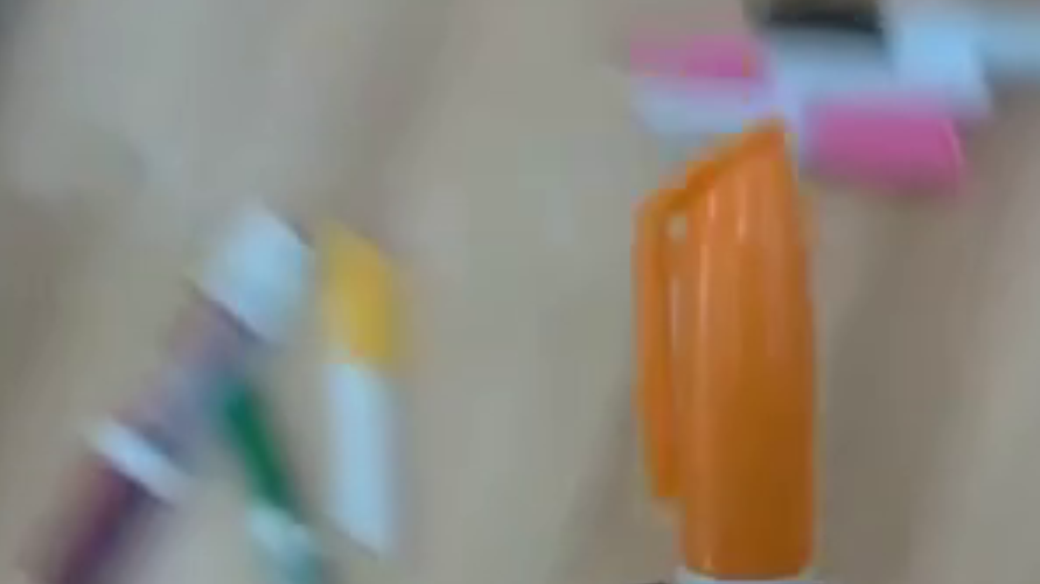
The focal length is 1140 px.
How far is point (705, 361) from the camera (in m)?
0.095
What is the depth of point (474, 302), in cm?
30.6
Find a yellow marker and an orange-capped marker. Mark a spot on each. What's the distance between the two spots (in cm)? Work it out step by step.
Yellow marker: at (355, 267), depth: about 31.9 cm
Orange-capped marker: at (726, 344), depth: about 9.4 cm
Gap across the image: about 9.4 cm
Depth gap = 31.9 - 9.4 = 22.5 cm
Total distance = sqrt(gap across the image^2 + depth gap^2) = sqrt(9.4^2 + 22.5^2) = 24.4 cm
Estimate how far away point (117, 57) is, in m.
0.387
